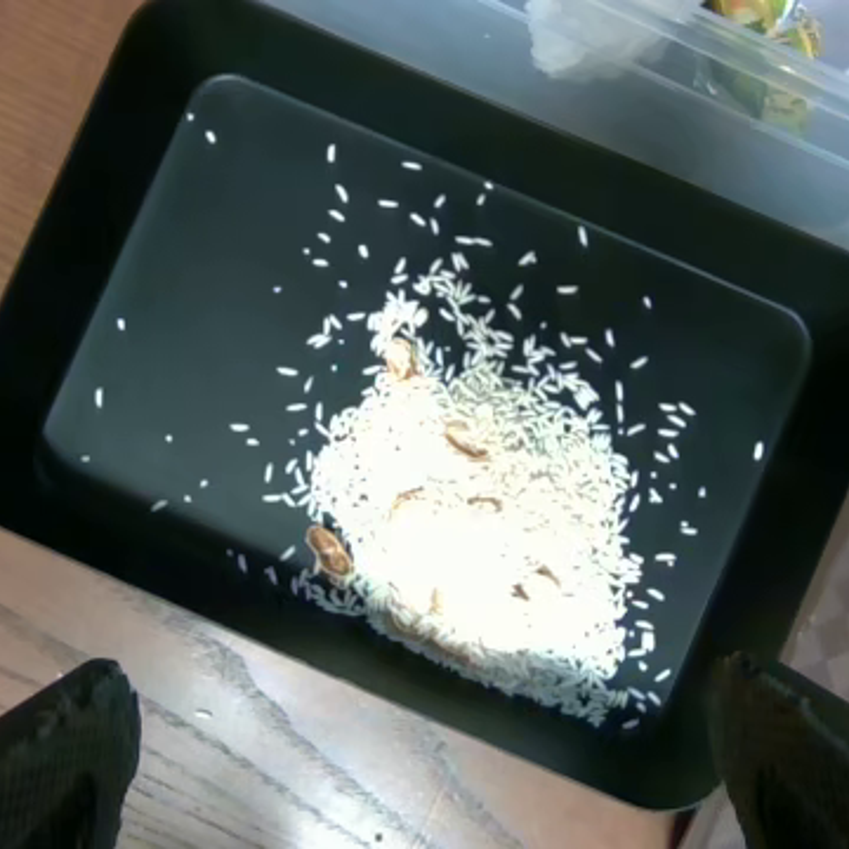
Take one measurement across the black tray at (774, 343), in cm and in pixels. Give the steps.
Real size: about 27.3 cm
Edge pixels: (38, 228), (814, 560)
Size in pixels = sqrt((814 - 38)^2 + (560 - 228)^2) = 844 px
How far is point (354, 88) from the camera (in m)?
0.266
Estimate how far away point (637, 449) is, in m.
0.278
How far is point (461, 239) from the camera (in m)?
0.282
